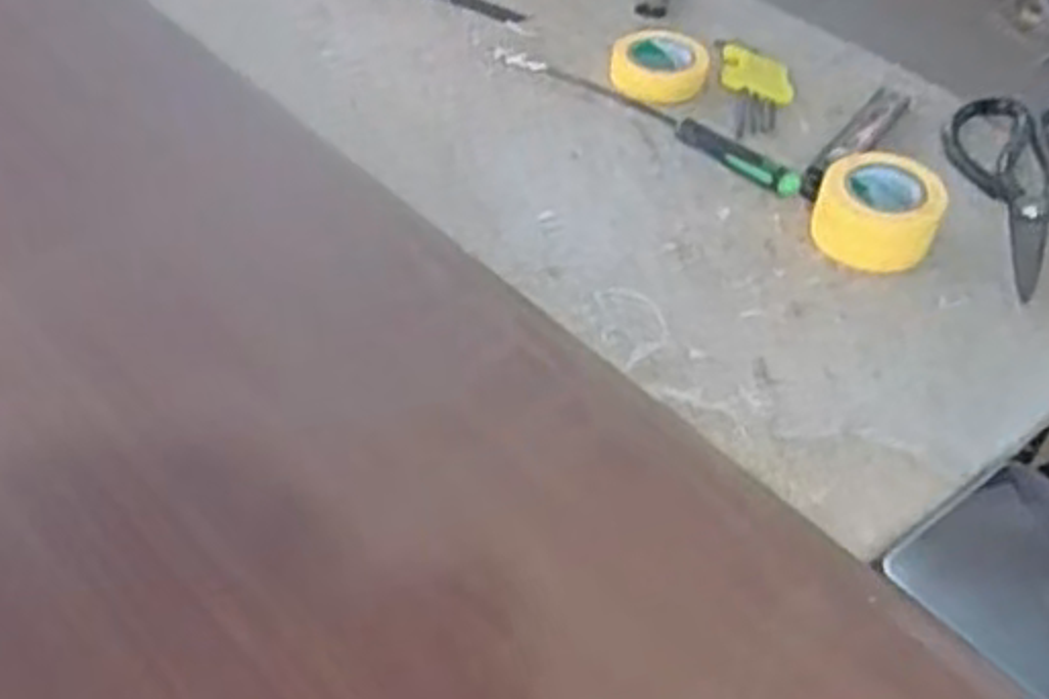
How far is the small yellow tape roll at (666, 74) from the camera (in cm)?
81.1
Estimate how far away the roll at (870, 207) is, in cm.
69.7
